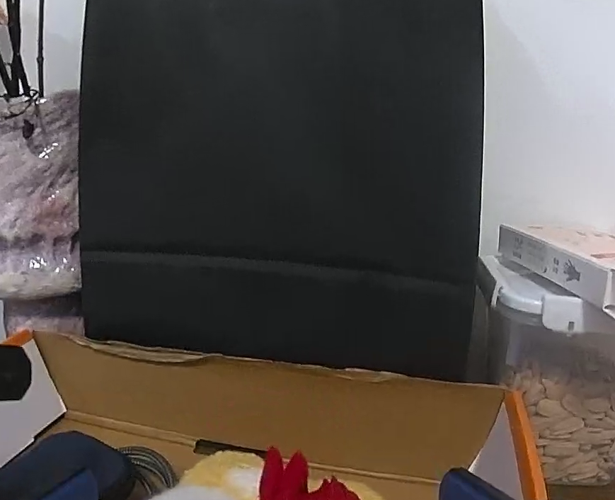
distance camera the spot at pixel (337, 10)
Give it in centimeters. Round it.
It's 26cm away.
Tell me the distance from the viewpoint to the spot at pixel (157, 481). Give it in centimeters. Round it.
Looks like 26cm.
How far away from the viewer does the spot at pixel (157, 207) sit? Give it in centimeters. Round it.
Its depth is about 31cm.
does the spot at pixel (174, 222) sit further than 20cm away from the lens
Yes
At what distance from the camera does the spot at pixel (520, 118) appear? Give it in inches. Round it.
14in, roughly.
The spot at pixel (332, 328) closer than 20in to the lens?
Yes
